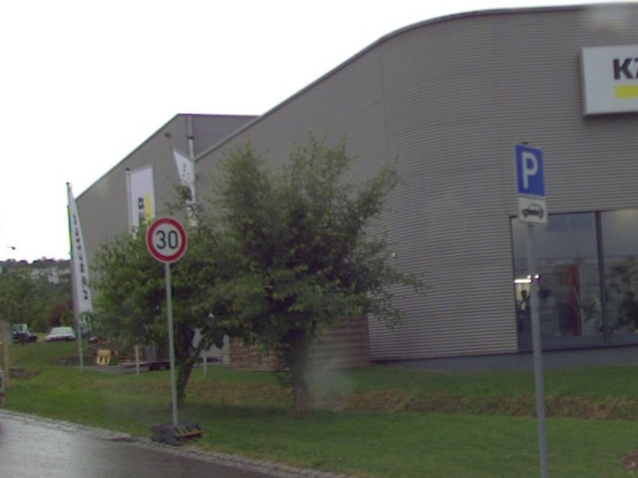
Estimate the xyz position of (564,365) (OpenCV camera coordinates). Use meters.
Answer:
(5.57, 2.77, 18.26)

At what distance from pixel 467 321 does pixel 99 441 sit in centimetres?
933

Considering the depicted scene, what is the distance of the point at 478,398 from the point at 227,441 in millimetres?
5879

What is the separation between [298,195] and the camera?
12466 mm

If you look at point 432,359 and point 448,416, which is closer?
point 448,416

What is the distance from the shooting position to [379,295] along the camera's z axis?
47.3 feet

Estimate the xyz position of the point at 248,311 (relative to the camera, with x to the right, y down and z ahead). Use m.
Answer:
(-0.95, 0.96, 11.38)

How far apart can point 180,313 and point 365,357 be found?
8.07 meters

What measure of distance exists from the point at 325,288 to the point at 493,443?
3943 millimetres

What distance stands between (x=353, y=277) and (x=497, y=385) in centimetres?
454

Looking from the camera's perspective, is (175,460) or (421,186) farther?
(421,186)

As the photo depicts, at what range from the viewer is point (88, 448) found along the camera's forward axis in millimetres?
11149

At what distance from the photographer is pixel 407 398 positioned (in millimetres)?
15830

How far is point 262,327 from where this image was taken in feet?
44.4

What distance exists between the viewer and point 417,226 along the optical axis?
19.5 metres

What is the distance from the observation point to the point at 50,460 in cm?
1020

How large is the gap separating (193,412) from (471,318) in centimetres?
711

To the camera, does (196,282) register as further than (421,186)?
No

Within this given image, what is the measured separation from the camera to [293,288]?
476 inches

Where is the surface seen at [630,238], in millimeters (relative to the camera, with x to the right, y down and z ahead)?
(11869, -72, 30737)

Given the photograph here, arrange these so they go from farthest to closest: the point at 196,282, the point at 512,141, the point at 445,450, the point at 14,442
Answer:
the point at 196,282, the point at 14,442, the point at 445,450, the point at 512,141

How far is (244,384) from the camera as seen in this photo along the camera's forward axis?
18940 mm

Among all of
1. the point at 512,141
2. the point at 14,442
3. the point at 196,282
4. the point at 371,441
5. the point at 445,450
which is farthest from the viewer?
the point at 196,282
